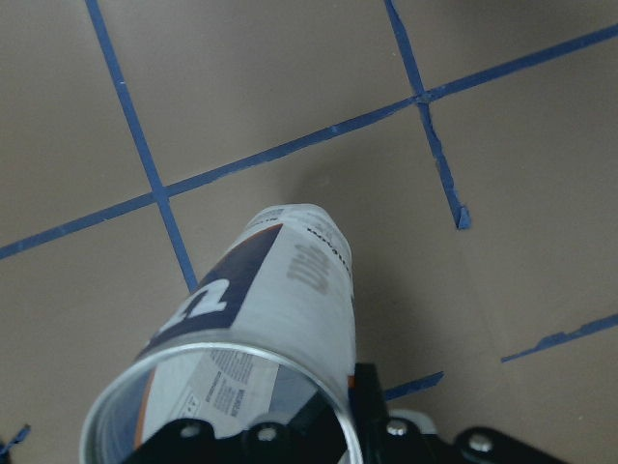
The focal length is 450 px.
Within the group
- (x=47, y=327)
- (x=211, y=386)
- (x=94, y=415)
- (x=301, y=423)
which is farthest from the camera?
(x=47, y=327)

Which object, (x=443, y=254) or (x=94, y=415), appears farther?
(x=443, y=254)

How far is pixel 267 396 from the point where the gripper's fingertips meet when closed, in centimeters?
3.9

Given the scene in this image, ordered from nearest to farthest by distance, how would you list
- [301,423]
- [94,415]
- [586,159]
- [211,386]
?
[301,423] < [94,415] < [211,386] < [586,159]

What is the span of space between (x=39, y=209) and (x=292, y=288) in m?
0.347

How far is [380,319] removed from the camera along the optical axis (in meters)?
0.403

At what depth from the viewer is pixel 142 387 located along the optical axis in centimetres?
16.2

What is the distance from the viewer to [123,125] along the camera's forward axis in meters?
0.400

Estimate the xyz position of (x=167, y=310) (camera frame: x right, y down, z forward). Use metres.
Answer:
(-0.134, 0.073, 0.411)

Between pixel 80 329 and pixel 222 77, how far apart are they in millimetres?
265

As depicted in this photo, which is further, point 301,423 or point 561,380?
point 561,380

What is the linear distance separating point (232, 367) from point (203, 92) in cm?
27.6

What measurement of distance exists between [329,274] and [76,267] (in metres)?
0.313

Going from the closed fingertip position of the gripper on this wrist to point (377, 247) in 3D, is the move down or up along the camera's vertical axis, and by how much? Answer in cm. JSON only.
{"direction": "up", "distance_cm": 4.4}

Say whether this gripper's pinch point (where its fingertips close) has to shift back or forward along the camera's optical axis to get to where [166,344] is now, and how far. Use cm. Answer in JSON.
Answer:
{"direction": "back", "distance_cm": 2.6}

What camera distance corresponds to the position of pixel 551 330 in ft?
1.300

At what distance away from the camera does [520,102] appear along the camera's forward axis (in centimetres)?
38.4

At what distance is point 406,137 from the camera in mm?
390

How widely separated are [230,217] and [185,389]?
23.9 cm

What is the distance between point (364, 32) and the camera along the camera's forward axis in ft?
1.264

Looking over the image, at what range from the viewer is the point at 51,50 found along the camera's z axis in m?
0.398

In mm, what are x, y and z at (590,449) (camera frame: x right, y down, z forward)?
(251, 197, 402)

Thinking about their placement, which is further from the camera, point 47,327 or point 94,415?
point 47,327

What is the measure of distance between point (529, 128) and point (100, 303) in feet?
1.360

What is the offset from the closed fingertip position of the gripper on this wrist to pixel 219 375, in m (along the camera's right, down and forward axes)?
(-0.052, 0.003, 0.030)

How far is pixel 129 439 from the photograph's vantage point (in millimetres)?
153

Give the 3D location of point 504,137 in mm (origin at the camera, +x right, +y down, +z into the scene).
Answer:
(166, -81, 386)
